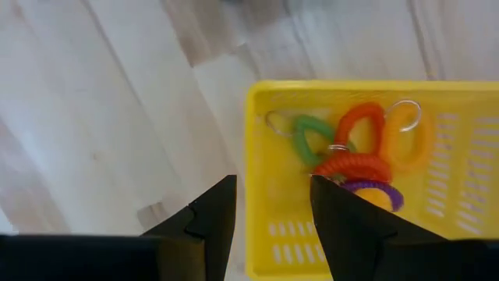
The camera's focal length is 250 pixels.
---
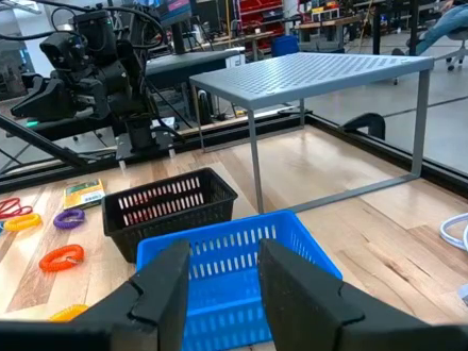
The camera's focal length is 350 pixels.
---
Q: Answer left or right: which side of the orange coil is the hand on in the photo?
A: Right.
